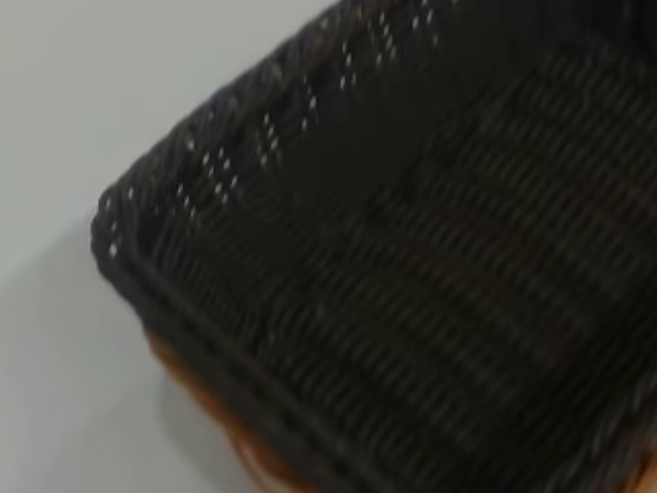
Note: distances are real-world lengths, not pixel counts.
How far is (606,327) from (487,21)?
15.6cm

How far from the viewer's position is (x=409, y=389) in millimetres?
555

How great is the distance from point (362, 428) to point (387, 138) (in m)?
0.137

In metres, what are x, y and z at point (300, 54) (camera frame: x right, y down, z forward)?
(-0.011, -0.081, 0.535)

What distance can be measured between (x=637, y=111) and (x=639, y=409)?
0.217 meters

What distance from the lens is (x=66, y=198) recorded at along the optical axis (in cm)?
65.6

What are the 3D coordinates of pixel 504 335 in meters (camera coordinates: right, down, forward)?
(0.079, 0.040, 0.561)

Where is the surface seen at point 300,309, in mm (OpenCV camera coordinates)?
(-13, 29, 578)

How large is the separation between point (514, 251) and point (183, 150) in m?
0.162

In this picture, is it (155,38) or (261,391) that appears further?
(155,38)

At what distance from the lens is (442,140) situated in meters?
0.611

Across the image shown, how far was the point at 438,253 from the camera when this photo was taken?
0.585 m

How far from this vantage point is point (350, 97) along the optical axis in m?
0.561

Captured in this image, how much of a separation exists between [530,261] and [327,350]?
102 mm

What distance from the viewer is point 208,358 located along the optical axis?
47.5 centimetres

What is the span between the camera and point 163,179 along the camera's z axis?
0.517m

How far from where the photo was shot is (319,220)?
0.585 m

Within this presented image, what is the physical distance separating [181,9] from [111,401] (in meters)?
0.230

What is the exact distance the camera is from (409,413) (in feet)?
1.806

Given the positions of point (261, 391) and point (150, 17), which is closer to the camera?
point (261, 391)
